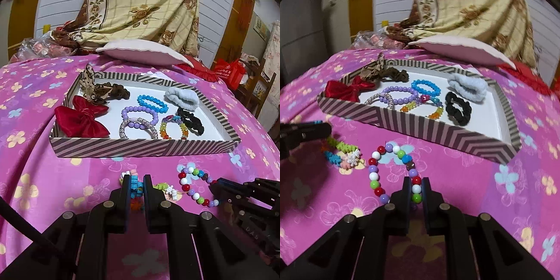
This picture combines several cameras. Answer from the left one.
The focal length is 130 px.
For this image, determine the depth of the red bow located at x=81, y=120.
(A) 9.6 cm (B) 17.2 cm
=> B
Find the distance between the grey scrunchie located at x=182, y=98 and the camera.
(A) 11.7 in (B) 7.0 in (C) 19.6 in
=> A
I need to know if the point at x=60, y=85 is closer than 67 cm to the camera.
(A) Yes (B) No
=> A
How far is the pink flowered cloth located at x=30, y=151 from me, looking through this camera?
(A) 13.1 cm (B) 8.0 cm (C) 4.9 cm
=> A
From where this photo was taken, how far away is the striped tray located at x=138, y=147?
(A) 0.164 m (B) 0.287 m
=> A
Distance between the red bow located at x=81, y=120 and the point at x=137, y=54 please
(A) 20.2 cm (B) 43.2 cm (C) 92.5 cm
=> B
